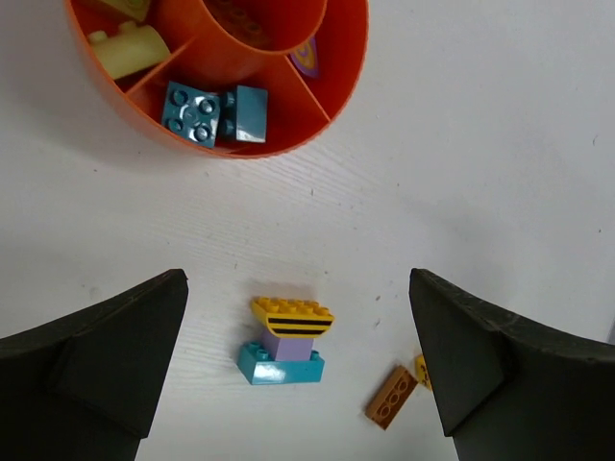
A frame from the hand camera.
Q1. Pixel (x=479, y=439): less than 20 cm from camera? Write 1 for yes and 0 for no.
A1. 1

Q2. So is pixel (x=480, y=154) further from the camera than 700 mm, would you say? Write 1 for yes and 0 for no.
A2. 0

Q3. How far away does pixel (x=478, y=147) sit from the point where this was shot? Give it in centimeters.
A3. 41.1 cm

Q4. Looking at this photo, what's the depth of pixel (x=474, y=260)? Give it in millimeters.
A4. 440 mm

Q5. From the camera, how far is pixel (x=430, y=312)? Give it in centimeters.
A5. 12.5 cm

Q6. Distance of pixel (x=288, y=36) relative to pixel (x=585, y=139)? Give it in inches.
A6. 20.4 in

